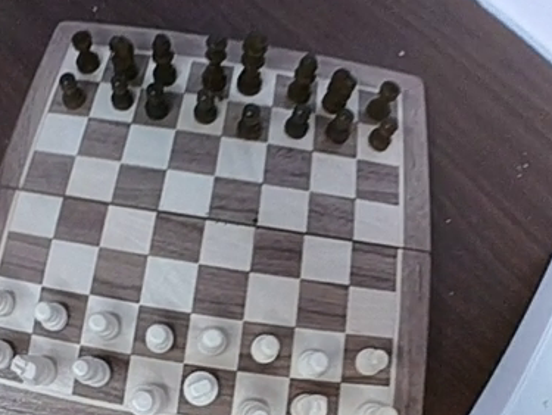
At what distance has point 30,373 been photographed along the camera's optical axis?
25.1 centimetres

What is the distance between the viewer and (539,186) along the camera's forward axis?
384 mm

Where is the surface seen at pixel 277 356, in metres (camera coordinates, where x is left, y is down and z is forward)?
(-0.001, 0.086, 0.279)

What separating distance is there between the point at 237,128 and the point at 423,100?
14.5 cm

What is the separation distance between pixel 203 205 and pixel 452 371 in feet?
0.658

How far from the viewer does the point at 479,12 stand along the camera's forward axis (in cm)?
45.3

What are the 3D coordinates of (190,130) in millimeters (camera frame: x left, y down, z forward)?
(56, -51, 324)

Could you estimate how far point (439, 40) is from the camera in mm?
426

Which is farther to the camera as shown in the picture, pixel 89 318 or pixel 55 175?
pixel 55 175

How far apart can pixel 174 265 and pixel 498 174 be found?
265mm

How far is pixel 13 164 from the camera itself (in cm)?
29.7

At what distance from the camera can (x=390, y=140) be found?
33.3 cm

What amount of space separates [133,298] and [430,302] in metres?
0.197

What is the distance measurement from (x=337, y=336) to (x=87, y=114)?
0.217m

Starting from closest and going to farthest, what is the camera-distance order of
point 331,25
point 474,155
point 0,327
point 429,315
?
1. point 0,327
2. point 429,315
3. point 474,155
4. point 331,25

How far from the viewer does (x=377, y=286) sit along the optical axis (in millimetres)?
303

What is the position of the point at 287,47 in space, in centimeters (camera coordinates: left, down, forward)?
(-1.0, -13.0, 39.4)

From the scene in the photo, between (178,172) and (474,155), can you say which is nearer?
(178,172)

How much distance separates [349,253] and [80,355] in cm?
17.3

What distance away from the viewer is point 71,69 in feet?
1.080

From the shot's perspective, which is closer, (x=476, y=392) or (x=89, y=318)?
(x=89, y=318)

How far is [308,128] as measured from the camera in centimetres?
33.8

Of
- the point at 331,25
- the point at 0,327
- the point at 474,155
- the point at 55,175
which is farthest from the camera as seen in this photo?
the point at 331,25
